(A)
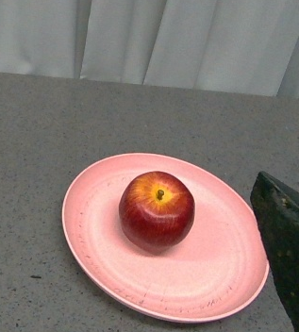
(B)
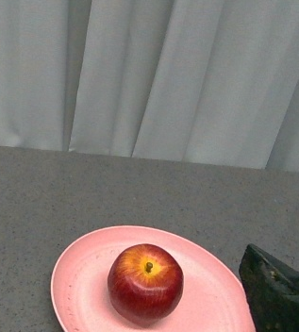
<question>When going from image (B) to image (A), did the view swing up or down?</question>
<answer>down</answer>
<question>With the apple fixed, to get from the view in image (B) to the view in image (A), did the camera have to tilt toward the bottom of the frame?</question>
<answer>yes</answer>
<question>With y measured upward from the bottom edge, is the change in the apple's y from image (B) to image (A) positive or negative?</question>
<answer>positive</answer>
